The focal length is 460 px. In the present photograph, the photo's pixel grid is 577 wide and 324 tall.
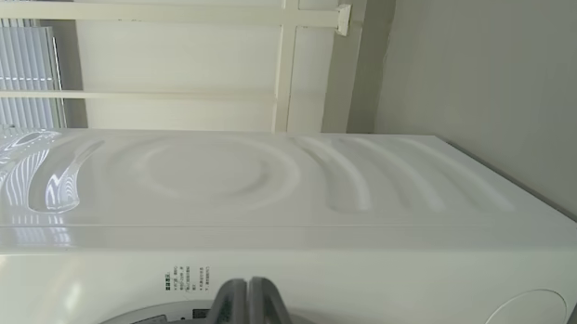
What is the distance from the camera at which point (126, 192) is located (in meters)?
0.506

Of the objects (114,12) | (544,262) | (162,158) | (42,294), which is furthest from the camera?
(114,12)

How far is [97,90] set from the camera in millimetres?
1086

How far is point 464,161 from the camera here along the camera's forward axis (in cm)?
68.6

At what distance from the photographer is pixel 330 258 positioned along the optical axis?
0.441 metres

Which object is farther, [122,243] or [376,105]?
[376,105]

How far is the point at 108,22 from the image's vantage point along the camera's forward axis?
1.043 m

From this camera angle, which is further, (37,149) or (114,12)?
(114,12)

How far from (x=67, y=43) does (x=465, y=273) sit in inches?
38.34

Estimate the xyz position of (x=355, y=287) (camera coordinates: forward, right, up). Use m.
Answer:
(0.460, 0.068, -0.126)

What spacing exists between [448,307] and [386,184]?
0.540 ft

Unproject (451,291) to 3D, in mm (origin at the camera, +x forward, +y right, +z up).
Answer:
(482, 168, -135)

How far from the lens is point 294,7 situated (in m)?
1.079

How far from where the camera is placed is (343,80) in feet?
3.705

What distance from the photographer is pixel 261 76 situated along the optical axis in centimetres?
114.8

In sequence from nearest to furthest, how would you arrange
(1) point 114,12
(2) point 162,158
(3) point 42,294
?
(3) point 42,294 < (2) point 162,158 < (1) point 114,12

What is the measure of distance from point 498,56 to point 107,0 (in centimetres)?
80.4

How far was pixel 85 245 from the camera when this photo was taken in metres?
0.407

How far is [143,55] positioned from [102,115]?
18.2 centimetres

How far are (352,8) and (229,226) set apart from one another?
793 millimetres

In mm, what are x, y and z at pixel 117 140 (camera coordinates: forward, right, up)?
(648, -247, 33)

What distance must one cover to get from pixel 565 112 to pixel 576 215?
0.125 m

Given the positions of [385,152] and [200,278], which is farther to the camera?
[385,152]
